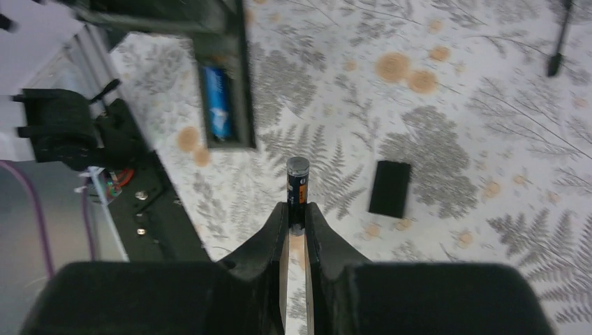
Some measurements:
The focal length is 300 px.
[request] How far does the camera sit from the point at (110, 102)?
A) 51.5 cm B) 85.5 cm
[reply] A)
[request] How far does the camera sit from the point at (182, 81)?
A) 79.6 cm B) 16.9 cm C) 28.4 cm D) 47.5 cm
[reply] D)
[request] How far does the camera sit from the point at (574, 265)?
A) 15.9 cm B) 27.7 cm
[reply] B)
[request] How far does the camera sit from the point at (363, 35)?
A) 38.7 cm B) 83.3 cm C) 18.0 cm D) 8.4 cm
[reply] A)
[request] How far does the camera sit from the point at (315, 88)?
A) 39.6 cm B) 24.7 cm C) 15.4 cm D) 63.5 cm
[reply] A)
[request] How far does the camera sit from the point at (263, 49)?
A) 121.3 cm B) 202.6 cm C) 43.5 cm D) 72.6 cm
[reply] C)
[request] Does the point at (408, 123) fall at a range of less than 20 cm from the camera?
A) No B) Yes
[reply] A)
